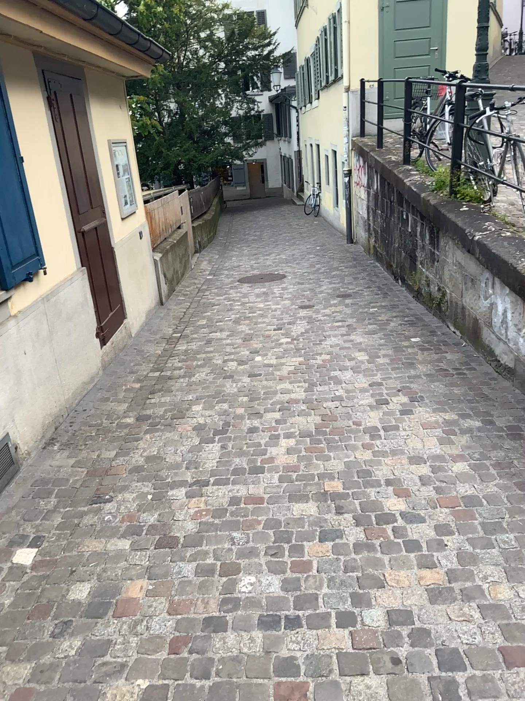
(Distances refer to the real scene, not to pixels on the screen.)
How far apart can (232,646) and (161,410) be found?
2198 millimetres

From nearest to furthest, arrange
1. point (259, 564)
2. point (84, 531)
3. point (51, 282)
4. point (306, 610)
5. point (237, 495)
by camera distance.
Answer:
point (306, 610), point (259, 564), point (84, 531), point (237, 495), point (51, 282)

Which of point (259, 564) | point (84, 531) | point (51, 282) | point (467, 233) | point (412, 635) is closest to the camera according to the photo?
point (412, 635)

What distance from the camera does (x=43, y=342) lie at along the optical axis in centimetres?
370

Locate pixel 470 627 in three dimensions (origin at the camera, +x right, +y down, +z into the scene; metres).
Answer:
(0.69, 0.94, 1.93)

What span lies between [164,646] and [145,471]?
4.25 feet

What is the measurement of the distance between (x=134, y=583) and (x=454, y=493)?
4.82 ft

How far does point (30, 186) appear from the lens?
370 centimetres

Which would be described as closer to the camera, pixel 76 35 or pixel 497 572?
pixel 497 572

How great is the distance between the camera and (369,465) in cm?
302

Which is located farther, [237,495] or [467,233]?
[467,233]

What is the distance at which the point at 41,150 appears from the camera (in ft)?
13.1

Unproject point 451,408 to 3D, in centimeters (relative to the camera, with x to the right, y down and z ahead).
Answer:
(117, 40, 359)

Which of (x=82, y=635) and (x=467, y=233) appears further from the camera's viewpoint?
(x=467, y=233)

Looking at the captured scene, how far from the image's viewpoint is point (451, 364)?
14.0 feet

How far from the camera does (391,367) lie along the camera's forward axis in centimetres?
434

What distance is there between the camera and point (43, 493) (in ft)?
9.88

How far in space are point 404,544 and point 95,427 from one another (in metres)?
2.20

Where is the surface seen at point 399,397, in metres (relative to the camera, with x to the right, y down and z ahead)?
(0.90, 0.35, 3.82)

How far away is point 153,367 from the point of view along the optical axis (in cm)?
491

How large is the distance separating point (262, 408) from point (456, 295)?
1915mm

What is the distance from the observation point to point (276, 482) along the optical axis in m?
2.93

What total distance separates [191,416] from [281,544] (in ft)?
5.09
